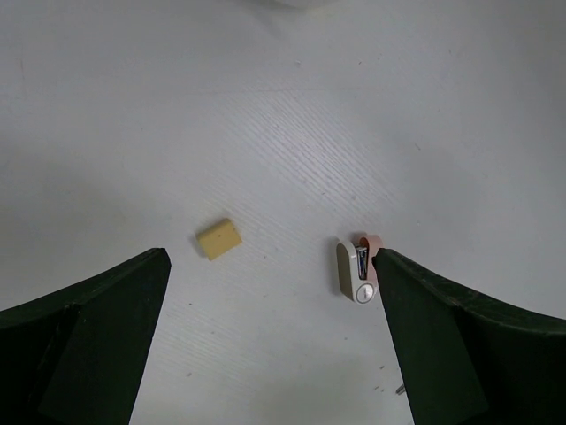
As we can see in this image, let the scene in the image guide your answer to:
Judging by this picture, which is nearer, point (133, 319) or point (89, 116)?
point (133, 319)

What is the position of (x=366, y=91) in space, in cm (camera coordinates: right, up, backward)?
(7.5, 11.7, -32.0)

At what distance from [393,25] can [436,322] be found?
310mm

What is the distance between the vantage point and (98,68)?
0.243 metres

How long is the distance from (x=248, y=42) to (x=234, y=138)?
0.250 feet

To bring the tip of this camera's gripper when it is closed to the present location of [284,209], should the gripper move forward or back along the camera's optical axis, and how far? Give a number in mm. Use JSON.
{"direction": "forward", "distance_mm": 167}

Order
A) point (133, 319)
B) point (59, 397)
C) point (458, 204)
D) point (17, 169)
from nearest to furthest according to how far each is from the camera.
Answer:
point (59, 397) → point (133, 319) → point (17, 169) → point (458, 204)

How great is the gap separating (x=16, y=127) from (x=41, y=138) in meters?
0.015

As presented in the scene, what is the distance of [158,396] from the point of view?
1.024 feet

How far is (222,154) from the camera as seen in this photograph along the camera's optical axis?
287 millimetres

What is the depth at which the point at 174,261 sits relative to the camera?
29.1cm

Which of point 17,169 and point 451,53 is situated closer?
point 17,169

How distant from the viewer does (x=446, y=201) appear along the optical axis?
38.2cm

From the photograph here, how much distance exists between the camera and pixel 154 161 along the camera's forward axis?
269mm

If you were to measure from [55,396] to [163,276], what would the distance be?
0.223 feet

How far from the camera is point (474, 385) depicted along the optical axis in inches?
2.90

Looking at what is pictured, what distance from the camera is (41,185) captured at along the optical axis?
24.6cm

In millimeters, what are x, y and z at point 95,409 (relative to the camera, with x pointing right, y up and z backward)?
(-52, -52, -93)

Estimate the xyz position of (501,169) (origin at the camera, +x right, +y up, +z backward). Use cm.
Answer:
(25.4, 5.6, -40.3)

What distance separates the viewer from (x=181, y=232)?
0.288 m

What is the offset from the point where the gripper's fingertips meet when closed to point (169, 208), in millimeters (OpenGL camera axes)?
(-89, 23, -131)

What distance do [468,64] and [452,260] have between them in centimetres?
21.5

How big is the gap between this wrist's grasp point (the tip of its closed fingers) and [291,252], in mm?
180

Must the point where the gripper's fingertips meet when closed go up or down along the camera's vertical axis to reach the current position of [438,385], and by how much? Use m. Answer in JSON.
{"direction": "down", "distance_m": 0.029}

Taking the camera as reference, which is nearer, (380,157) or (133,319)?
(133,319)

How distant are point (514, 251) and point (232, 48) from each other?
416mm

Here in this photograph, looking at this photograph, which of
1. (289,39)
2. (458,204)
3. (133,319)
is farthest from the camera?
(458,204)
